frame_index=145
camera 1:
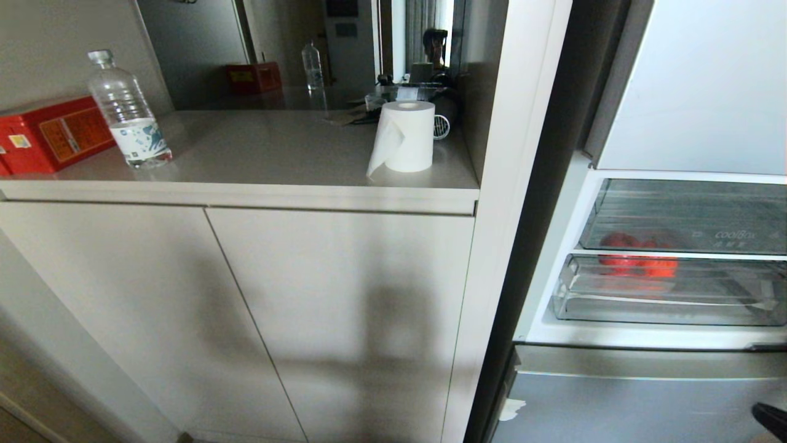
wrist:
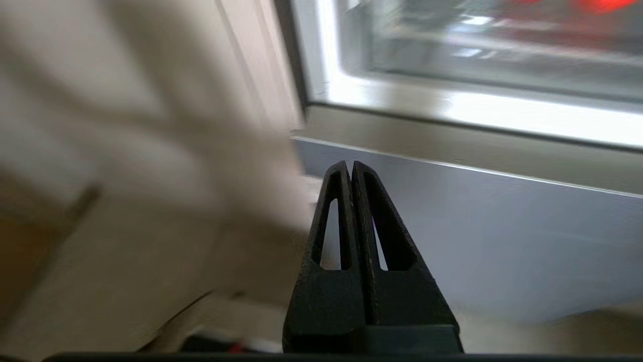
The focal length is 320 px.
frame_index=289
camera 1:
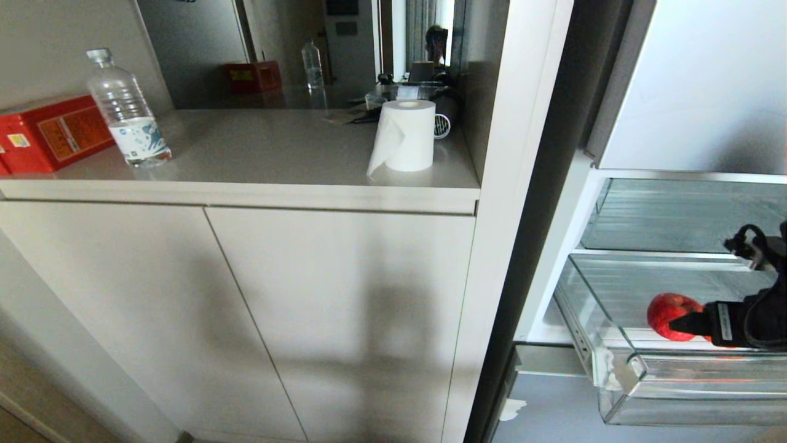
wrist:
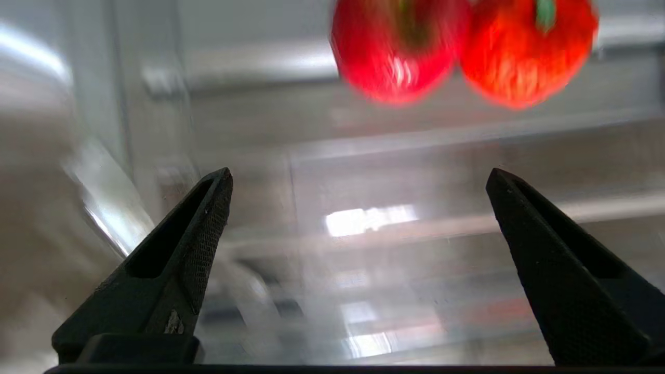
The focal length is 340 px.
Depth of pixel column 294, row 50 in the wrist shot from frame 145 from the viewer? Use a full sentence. The estimated depth of pixel column 294, row 50 in the wrist shot from frame 145 from the camera is 41.9 centimetres.
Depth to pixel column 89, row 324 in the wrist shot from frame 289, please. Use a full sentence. The estimated depth of pixel column 89, row 324 in the wrist shot from frame 289 from the camera is 6.1 centimetres.
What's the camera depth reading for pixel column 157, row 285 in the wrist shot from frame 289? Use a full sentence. Along the camera's viewing axis, pixel column 157, row 285 in the wrist shot from frame 289 is 7.0 centimetres out.
